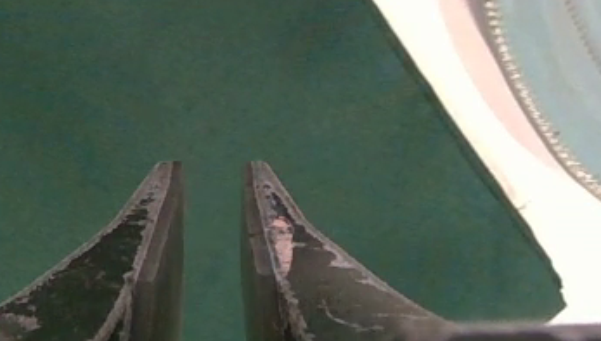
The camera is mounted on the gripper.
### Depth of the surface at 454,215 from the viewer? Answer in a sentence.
The depth is 8.9 inches.

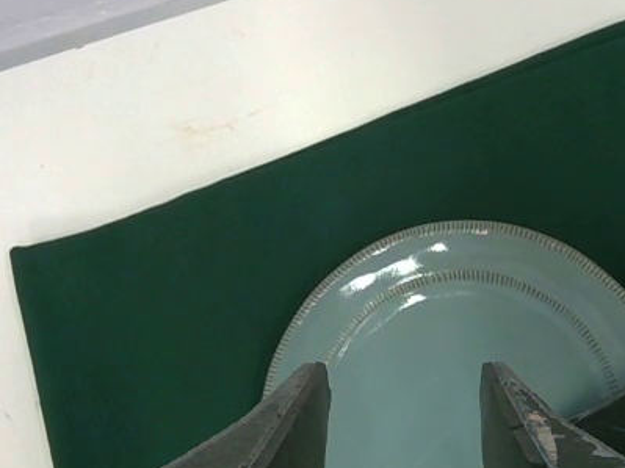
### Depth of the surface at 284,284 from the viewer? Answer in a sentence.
The depth is 16.1 inches.

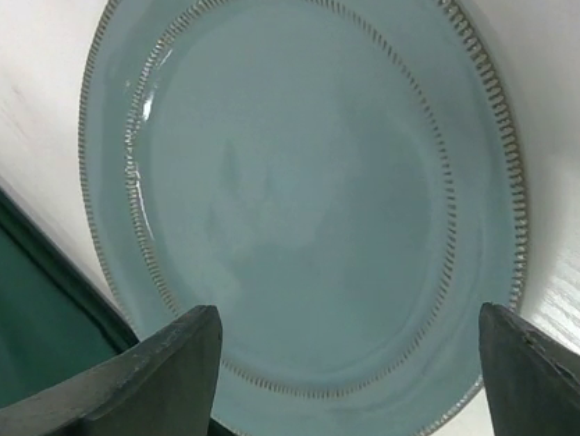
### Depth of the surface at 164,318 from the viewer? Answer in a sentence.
The depth is 12.0 inches.

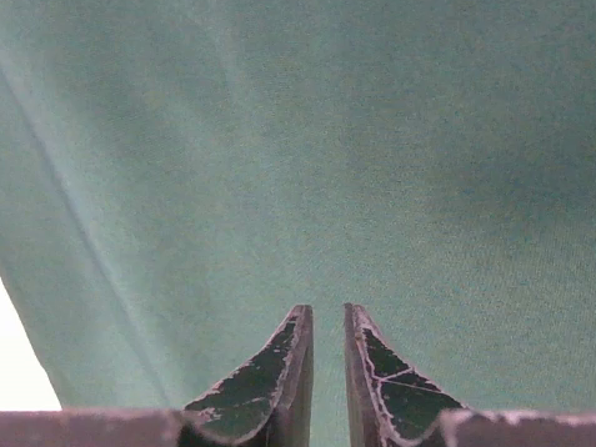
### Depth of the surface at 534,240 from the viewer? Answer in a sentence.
The depth is 6.3 inches.

